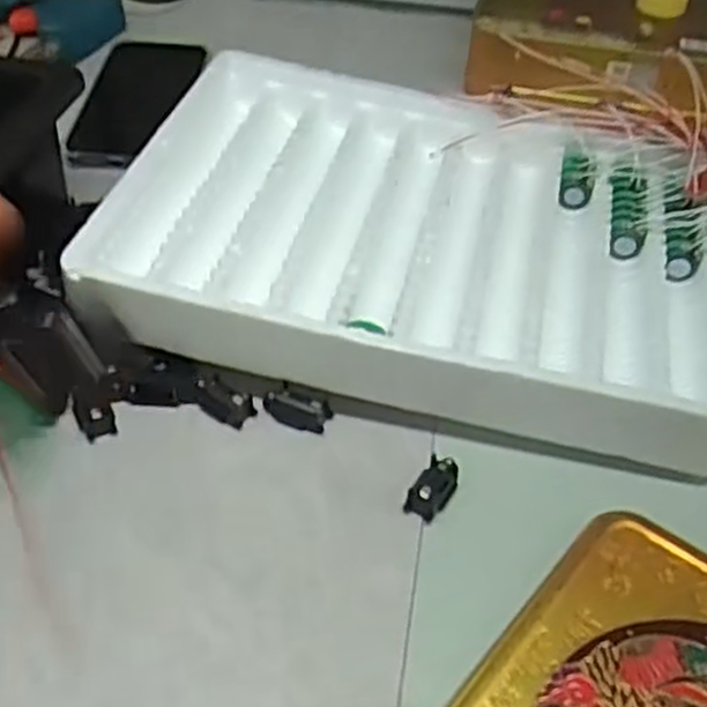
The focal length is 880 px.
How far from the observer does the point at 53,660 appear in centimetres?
35.8

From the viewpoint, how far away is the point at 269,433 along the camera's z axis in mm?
447

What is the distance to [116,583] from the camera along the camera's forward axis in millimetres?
384

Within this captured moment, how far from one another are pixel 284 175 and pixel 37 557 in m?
0.260

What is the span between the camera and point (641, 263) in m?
0.514

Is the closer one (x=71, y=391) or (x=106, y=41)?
(x=71, y=391)

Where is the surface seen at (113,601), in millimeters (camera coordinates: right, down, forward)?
(-102, 105, 378)

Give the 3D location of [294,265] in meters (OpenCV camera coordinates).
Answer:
(-0.032, -0.047, 0.473)

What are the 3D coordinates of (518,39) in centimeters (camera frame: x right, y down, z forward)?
(11.7, -22.3, 62.5)

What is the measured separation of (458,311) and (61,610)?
234 mm

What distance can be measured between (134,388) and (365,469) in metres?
0.127

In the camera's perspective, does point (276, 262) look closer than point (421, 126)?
Yes

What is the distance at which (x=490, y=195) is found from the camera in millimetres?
538

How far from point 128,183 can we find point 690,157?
33.0 cm

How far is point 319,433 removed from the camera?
446mm

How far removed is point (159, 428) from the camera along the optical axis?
448 millimetres

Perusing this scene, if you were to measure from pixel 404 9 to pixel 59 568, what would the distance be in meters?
0.576

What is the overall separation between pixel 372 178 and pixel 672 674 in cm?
32.1

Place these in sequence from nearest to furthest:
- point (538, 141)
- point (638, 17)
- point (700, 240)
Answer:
point (700, 240) < point (538, 141) < point (638, 17)

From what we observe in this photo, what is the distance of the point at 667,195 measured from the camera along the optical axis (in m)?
0.537

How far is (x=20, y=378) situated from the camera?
1.488ft

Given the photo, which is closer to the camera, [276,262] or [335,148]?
[276,262]

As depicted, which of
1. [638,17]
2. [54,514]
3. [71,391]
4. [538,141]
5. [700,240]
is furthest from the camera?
[638,17]
